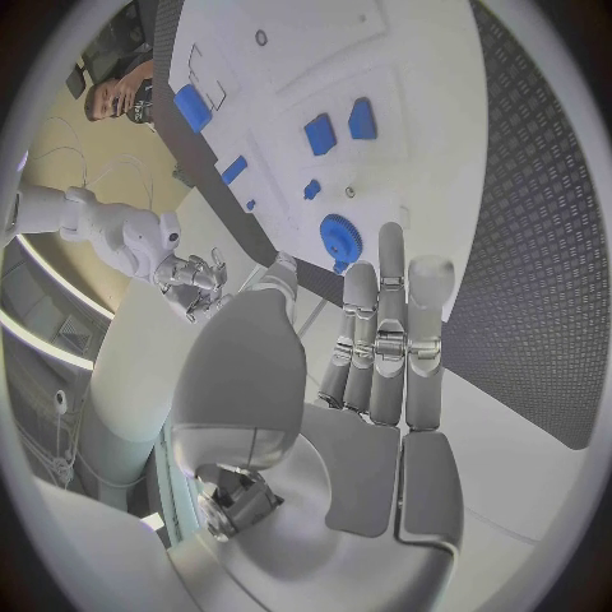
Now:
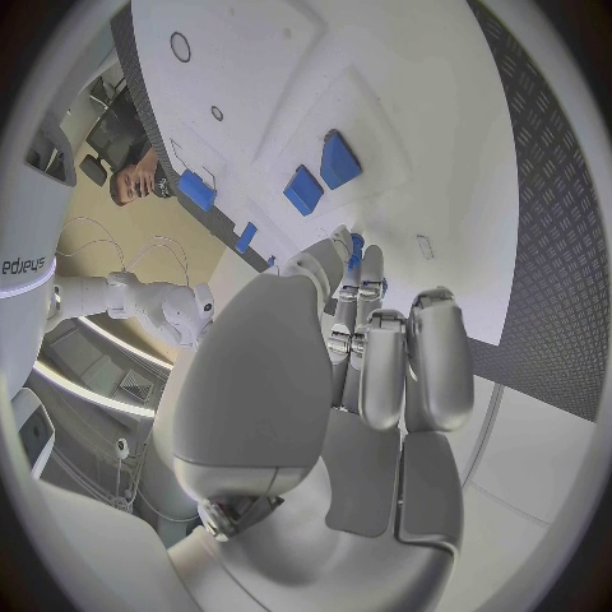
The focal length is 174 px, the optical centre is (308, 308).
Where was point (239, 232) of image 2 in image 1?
[223, 166]
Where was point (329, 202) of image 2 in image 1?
[338, 154]
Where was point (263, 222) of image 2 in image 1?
[256, 159]
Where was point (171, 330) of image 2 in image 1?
[128, 256]
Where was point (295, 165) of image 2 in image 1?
[318, 111]
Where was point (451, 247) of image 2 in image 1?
[426, 223]
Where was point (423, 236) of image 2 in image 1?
[406, 208]
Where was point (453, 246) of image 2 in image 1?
[427, 222]
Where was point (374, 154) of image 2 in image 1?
[389, 129]
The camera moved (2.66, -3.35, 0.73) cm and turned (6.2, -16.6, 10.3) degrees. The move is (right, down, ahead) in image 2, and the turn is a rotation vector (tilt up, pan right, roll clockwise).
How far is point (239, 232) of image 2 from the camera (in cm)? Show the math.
In image 1: (223, 166)
Lens distortion: too large to triangulate
Depth by eye ≈ 31.4 cm
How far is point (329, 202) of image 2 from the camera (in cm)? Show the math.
In image 1: (338, 154)
Lens distortion: too large to triangulate
Depth by eye ≈ 11.6 cm
